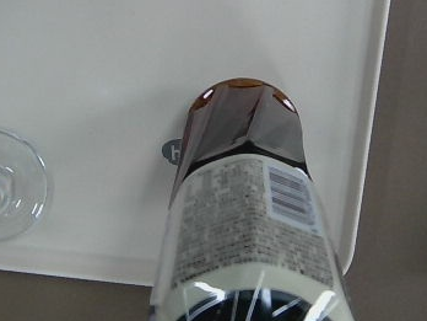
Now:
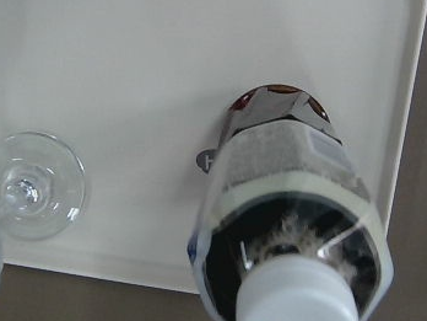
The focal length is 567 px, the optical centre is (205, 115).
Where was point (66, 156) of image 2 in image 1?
[26, 153]
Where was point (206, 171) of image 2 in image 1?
[172, 164]
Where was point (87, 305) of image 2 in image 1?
[57, 304]
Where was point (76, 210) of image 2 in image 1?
[40, 208]
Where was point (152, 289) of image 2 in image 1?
[123, 284]
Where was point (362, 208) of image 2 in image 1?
moved
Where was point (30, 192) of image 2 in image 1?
out of view
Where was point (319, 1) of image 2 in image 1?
out of view
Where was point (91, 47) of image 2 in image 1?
[46, 37]
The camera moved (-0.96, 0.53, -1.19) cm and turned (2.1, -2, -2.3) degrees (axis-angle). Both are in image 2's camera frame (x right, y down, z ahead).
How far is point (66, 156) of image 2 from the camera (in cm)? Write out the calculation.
Same point in image 1: (26, 153)
Lens distortion: small
Without the rotation = (26, 153) rotated by (-2.1, 2, 2.3) degrees = (45, 167)
Parallax in x = 45 − 66 = -21 px
Pixels from centre = 45 − 205 = -160 px
Depth = (focal length × move right − pixels from centre × move ahead) ÷ parallax = (567 × (-0.96) − (-160) × (-1.19)) ÷ (-21) = (-544.32 − 190.4) ÷ (-21) = -734.72 ÷ (-21) = 35.0 cm
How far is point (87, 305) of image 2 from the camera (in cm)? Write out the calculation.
Same point in image 1: (57, 304)
Lens distortion: small
Without the rotation = (57, 304) rotated by (-2.1, 2, 2.3) degrees = (68, 320)
Parallax in x = 68 − 87 = -19 px
Pixels from centre = 68 − 205 = -137 px
Depth = (focal length × move right − pixels from centre × move ahead) ÷ parallax = (567 × (-0.96) − (-137) × (-1.19)) ÷ (-19) = (-544.32 − 163.03) ÷ (-19) = -707.35 ÷ (-19) = 37.2 cm
